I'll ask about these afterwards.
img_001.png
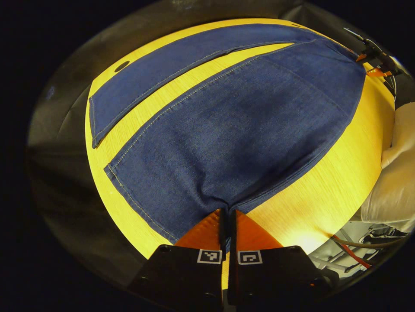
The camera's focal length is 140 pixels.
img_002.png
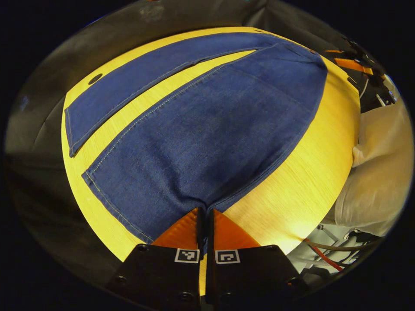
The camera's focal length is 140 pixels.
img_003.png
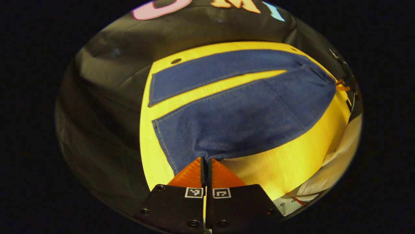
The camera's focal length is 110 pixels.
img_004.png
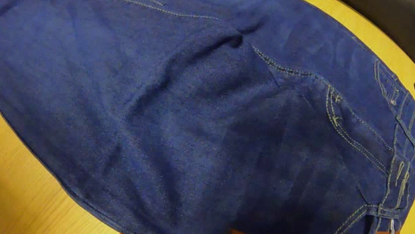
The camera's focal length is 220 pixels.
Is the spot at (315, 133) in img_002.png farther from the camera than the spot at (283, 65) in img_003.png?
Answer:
No
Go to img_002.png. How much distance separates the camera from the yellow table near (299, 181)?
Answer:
About 13.7 centimeters
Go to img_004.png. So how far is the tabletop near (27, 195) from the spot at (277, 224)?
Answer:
About 20.2 centimeters
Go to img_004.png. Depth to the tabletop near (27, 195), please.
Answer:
About 11.9 centimeters
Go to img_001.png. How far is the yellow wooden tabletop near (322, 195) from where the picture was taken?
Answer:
About 11.0 centimeters
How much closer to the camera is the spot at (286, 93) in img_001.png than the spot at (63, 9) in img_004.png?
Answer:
6.6 centimeters
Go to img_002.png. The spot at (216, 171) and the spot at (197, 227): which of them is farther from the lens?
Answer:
The spot at (216, 171)
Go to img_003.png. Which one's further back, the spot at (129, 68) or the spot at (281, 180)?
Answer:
The spot at (129, 68)
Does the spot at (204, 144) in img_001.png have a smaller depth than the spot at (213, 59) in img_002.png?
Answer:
Yes
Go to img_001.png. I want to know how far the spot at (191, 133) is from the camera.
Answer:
About 15.1 centimeters
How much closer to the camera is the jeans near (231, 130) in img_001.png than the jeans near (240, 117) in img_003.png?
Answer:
5.0 centimeters
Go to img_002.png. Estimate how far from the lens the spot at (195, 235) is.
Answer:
About 8.6 centimeters
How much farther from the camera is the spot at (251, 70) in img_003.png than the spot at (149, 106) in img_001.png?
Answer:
7.6 centimeters
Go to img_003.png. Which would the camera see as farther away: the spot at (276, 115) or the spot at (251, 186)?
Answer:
The spot at (276, 115)
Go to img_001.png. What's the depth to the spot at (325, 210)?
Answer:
About 10.5 centimeters
